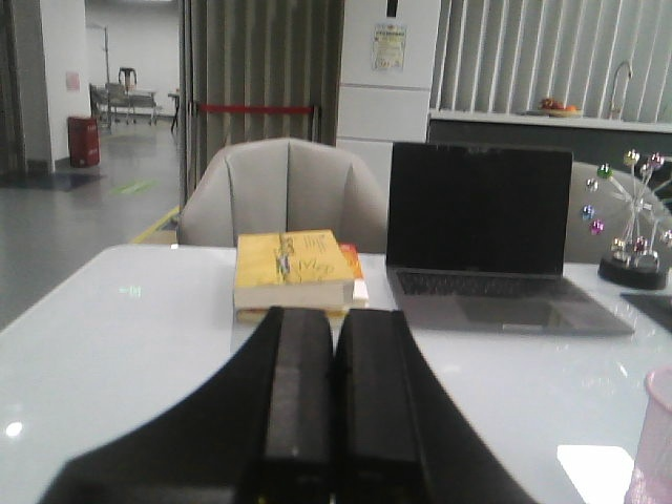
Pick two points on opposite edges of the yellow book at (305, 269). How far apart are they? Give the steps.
True size ≈ 14.3 cm
Opposite edges: (236, 270), (350, 269)
Size in the image = sqrt((350 - 236)^2 + (270 - 269)^2) = 114 px
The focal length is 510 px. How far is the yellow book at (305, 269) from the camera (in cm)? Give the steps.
Distance from the camera = focal length * true size / size in the image = 510 * 14.3 / 114 = 64.0 cm
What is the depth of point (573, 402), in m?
0.514
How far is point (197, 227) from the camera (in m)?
1.060
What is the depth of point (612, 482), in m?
0.410
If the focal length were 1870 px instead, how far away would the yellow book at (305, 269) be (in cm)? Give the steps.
Distance from the camera = focal length * true size / size in the image = 1870 * 14.3 / 114 = 234.6 cm
